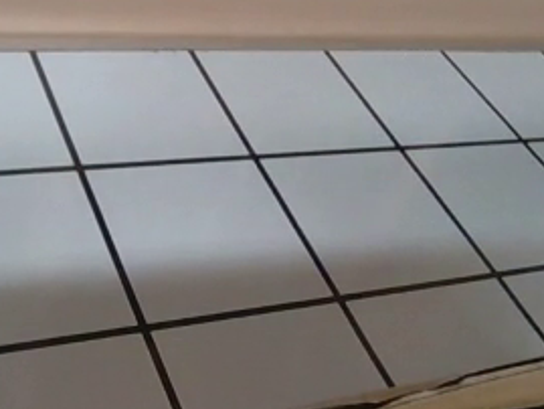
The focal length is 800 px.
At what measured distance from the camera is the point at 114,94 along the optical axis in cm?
44.2

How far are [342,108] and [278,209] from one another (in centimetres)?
11.6

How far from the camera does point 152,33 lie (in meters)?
0.515

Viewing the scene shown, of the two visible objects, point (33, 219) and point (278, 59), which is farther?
point (278, 59)

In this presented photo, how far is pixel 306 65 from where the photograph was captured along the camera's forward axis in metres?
0.529

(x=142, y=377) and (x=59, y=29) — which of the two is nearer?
(x=142, y=377)

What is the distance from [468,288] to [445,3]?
28.2cm

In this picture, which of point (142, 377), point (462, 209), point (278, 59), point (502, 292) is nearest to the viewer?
point (142, 377)

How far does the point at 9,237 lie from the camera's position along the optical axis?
343 millimetres

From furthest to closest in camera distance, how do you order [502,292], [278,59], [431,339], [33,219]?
[278,59]
[502,292]
[431,339]
[33,219]

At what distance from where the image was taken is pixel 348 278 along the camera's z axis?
1.300 ft

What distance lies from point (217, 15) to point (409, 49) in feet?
0.498

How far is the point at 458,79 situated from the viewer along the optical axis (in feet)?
1.897

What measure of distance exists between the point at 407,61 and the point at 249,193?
21.0cm

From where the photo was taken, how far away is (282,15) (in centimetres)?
56.2

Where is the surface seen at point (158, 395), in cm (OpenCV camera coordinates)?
(-4.5, 7.6, 31.0)

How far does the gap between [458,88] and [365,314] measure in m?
0.241

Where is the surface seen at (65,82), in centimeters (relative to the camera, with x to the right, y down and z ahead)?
(-11.4, -6.8, 43.7)

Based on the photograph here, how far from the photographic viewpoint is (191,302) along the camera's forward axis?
35.2 cm

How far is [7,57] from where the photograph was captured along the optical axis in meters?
0.435

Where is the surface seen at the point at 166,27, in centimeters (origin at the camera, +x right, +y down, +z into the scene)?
(-6.9, -11.4, 52.2)

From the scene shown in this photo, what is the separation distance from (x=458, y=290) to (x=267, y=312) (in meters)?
0.109

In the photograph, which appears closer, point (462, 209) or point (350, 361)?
point (350, 361)
